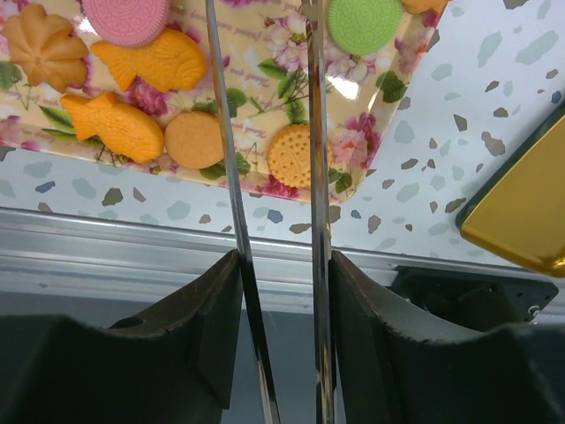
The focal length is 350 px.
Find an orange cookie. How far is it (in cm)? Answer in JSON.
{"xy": [192, 136], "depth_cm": 23.1}
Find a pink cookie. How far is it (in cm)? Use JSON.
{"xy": [126, 22], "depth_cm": 17.7}
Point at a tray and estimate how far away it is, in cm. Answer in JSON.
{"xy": [261, 31], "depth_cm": 20.5}
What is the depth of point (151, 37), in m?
0.178
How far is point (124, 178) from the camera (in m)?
0.257
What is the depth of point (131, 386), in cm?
4.8
